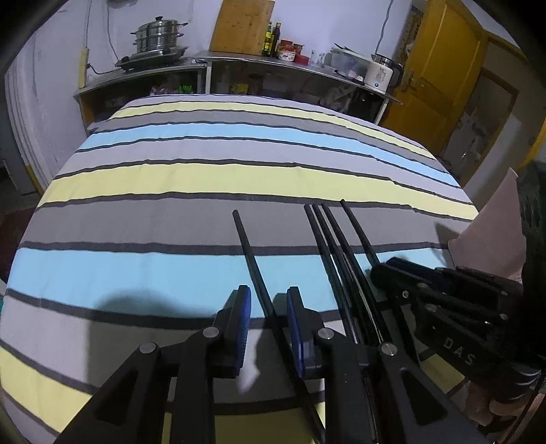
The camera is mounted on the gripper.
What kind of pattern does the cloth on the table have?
Wide multicoloured stripes

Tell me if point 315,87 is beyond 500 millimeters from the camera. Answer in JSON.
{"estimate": true}

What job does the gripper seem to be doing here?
It seems to be picking up or arranging the thin black sticks on the table.

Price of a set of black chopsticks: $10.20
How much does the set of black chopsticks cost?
The set of black chopsticks costs $10.20.

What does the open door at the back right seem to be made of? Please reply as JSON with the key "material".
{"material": "wood"}

